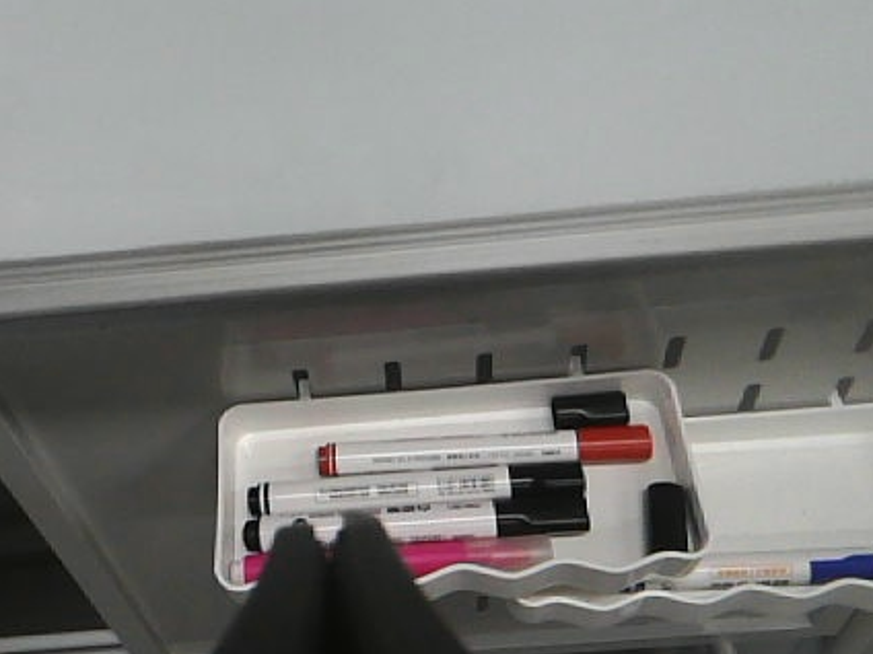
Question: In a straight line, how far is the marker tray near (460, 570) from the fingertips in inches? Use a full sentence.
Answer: Right now, the marker tray near (460, 570) is 11.4 inches from the gripper tips.

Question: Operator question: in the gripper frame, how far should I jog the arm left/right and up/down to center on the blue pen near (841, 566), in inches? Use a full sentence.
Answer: To line the gripper up with the blue pen near (841, 566) in its own frame, it should move 8.5 inches to the right and 6.9 inches down.

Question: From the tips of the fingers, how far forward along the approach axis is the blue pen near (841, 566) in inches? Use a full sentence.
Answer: The along-axis distance from the fingertips to the blue pen near (841, 566) works out to 10.3 inches.

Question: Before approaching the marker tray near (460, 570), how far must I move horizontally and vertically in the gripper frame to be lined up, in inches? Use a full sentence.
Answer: To center the marker tray near (460, 570) on the tool axis, the gripper moves 2.1 inches to the right and 6.3 inches down.

